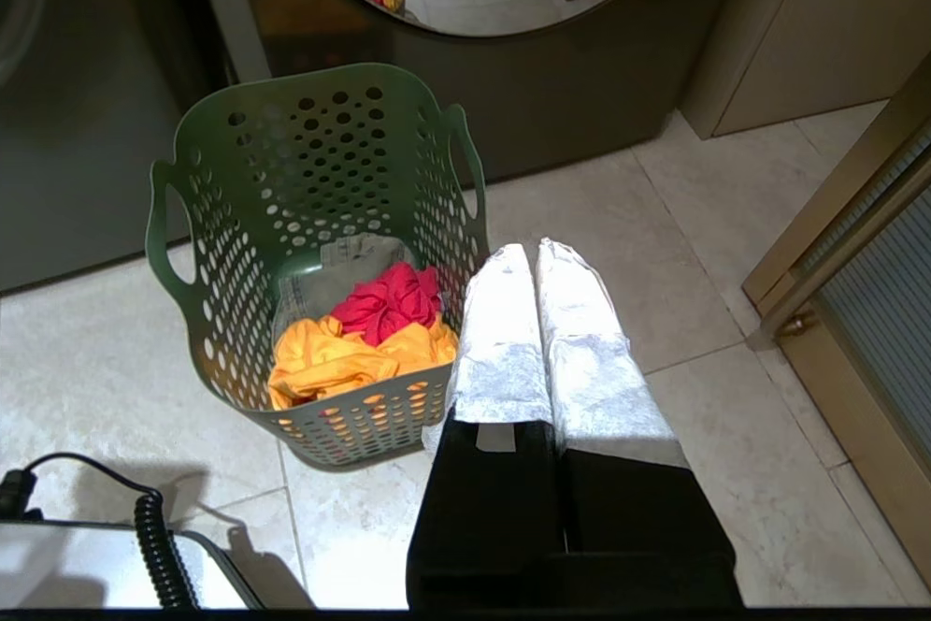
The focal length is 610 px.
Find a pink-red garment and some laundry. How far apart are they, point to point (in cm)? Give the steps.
Pink-red garment: at (394, 301), depth ~ 74.6 cm
Laundry: at (324, 357), depth ~ 67.6 cm
Gap in the image plane ~ 9.1 cm
Depth gap = 74.6 - 67.6 = 7.0 cm
Distance = sqrt(gap in the image plane**2 + depth gap**2) = sqrt(9.1**2 + 7.0**2) = 11.5 cm
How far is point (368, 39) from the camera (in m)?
0.733
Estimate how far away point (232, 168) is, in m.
0.734
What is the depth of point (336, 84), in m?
0.716
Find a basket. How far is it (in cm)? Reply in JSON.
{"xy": [312, 151], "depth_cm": 78.0}
